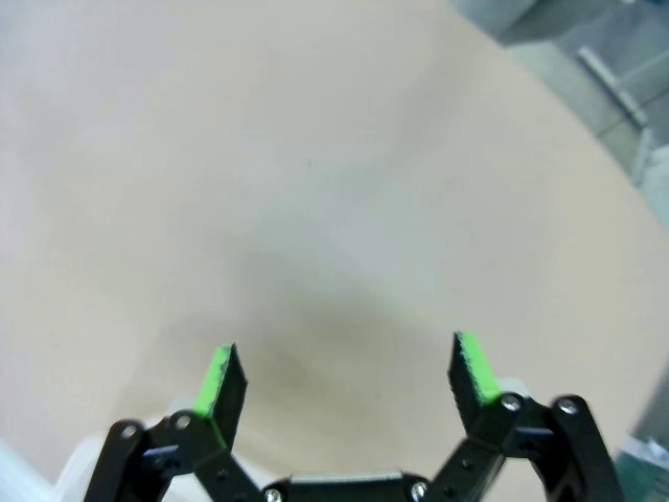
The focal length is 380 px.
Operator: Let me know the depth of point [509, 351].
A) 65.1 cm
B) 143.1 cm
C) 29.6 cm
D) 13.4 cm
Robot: C
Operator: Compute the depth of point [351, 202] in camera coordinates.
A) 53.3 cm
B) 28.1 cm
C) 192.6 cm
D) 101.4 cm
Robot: B
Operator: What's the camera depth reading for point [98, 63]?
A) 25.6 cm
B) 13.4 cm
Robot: A
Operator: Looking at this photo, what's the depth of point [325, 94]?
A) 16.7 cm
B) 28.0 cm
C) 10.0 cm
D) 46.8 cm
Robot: B
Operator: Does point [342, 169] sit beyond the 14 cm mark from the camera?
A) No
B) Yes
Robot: B
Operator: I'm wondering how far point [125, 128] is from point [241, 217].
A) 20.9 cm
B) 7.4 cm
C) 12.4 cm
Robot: C
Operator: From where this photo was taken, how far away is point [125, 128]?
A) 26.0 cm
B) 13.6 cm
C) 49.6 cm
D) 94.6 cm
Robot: A
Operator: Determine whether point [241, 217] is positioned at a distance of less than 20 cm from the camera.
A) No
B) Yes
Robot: A
